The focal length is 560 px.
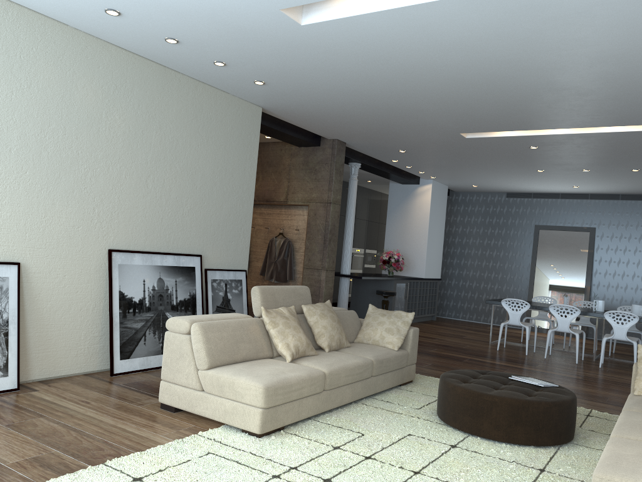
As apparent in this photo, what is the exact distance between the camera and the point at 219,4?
4025 millimetres

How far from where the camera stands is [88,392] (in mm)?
4450

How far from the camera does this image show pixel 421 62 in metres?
4.83

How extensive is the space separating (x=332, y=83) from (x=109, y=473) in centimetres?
412

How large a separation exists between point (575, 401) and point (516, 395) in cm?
49

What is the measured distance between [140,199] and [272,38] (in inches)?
80.1

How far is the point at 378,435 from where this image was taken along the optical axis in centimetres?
395

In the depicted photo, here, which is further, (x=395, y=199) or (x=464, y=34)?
(x=395, y=199)

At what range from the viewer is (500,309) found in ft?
40.9

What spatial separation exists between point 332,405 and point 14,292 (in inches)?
105

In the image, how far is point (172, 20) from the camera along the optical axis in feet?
14.4

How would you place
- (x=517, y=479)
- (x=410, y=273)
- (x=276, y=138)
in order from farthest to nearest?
(x=410, y=273) > (x=276, y=138) > (x=517, y=479)

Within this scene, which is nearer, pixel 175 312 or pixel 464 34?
pixel 464 34

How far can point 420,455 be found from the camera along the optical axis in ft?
11.9

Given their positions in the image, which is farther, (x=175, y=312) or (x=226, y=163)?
(x=226, y=163)

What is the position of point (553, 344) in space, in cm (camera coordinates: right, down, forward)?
(415, 185, 993)

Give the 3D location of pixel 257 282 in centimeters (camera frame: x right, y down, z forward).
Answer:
(-105, 67, 913)

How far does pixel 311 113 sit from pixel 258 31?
8.23 feet

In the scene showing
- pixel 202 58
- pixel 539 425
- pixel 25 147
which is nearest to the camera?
pixel 539 425

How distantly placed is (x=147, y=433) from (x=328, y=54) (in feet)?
11.0

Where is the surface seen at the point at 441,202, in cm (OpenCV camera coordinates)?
(261, -84, 1208)

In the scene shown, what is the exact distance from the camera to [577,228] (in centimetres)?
1168

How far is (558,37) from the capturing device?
4.07 metres
